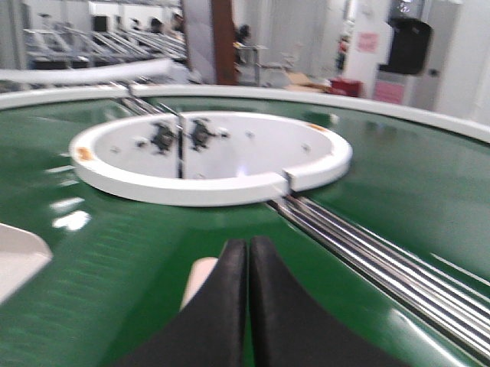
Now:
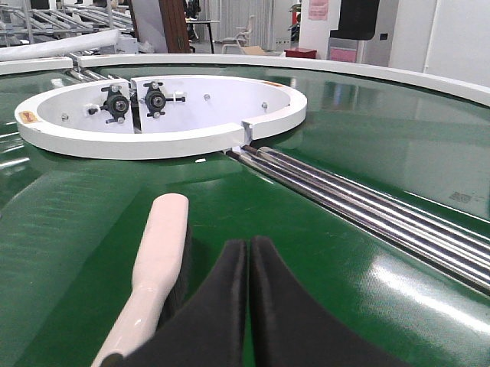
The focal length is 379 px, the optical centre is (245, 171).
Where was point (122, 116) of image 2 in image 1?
[168, 149]
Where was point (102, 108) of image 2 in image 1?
[150, 141]
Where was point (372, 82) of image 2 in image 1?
[419, 128]
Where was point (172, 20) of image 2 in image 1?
[222, 52]
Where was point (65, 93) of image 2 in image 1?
[118, 128]
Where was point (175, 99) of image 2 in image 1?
[219, 135]
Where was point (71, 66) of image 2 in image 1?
[125, 95]
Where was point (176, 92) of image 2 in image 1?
[221, 128]
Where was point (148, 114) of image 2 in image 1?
[193, 147]
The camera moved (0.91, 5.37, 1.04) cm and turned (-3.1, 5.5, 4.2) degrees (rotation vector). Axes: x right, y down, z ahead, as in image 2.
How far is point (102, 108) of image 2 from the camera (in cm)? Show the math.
Match in image 1: (150, 141)
Lens distortion: small
Without the rotation = (150, 141) rotated by (3.1, -5.5, -4.2) degrees = (107, 128)
Shift in y = 128 - 108 = 20 px
Pixels from centre = 128 - 171 = -43 px
Depth = (focal length * move down - pixels from centre * move ahead) / shift = (379 * 5.37 - (-43) * 1.04) / 20 = (2035.23 - (-44.72)) / 20 = 2079.95 / 20 = 104.0 cm
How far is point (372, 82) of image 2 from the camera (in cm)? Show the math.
Match in image 1: (419, 128)
Lens distortion: small
Without the rotation = (419, 128) rotated by (3.1, -5.5, -4.2) degrees = (374, 98)
Shift in y = 98 - 82 = 16 px
Pixels from centre = 98 - 171 = -73 px
Depth = (focal length * move down - pixels from centre * move ahead) / shift = (379 * 5.37 - (-73) * 1.04) / 16 = (2035.23 - (-75.92)) / 16 = 2111.15 / 16 = 131.9 cm
